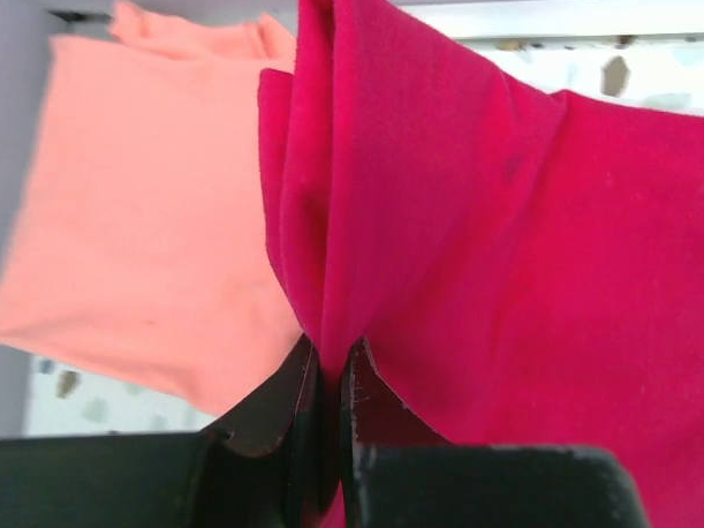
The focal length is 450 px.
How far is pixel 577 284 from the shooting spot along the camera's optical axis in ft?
0.669

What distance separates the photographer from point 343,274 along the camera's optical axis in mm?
112

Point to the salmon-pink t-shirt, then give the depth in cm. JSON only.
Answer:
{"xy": [145, 218], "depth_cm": 28.7}

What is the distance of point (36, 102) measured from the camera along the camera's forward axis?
0.365 m

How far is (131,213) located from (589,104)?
270 mm

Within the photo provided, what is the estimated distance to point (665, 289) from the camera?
197 mm

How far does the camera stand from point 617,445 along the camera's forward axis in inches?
7.50

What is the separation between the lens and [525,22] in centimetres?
24.3

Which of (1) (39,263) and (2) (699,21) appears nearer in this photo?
(2) (699,21)

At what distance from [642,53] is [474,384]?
18.3cm

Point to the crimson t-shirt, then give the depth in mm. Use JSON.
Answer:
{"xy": [537, 253], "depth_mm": 208}

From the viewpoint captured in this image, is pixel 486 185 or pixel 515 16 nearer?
pixel 486 185

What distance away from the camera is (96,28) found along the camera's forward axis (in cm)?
35.5

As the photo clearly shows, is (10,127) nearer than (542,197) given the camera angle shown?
No

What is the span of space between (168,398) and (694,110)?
1.148 feet

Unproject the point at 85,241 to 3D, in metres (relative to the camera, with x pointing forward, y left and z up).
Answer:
(0.297, 0.175, 0.015)

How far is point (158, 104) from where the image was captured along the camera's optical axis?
285 millimetres

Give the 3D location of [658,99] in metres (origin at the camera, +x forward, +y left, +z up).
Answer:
(0.216, -0.150, 0.081)

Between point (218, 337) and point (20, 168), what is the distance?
9.27 inches
